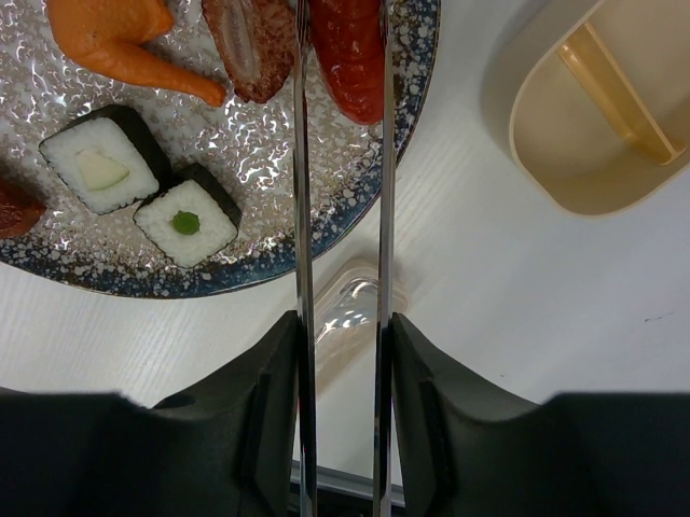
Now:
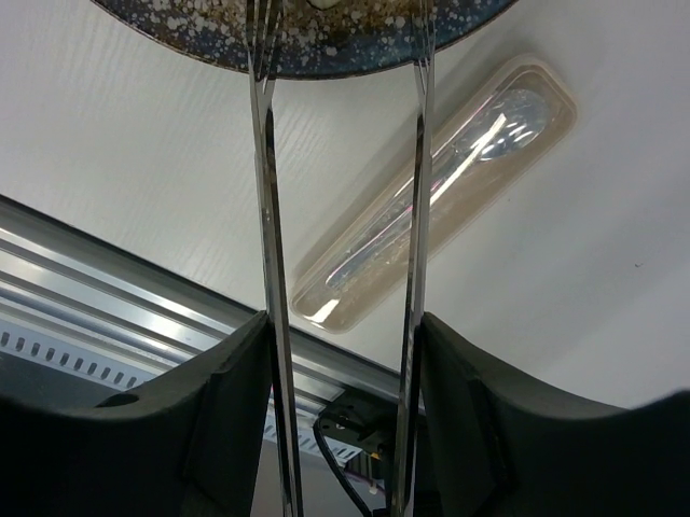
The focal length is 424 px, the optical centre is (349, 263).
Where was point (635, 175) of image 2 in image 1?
[478, 318]
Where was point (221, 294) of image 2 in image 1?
hidden
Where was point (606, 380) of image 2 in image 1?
hidden
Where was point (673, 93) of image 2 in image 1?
[488, 268]
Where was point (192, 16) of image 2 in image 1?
[94, 263]
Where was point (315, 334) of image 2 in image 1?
hidden
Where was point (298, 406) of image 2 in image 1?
hidden
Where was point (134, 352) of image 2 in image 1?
hidden
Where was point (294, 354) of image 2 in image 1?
hidden
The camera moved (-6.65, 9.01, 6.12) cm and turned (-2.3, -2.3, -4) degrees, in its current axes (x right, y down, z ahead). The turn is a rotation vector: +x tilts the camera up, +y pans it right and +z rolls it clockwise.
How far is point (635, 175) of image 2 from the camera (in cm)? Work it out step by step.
In image 1: (478, 318)
Lens distortion: small
With the camera's turn undone = (478, 318) rotated by (2.3, 2.3, 4) degrees = (493, 311)
Parallax in x = 493 - 635 = -142 px
Pixels from centre = 493 - 349 = 144 px
Depth = (focal length * move right - pixels from centre * move ahead) / parallax = (424 * (-6.65) - 144 * 6.12) / (-142) = (-2819.6 - 881.28) / (-142) = -3700.88 / (-142) = 26.1 cm
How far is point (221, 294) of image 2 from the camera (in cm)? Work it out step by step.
In image 1: hidden, so can't triangulate
Depth ≈ 30.6 cm
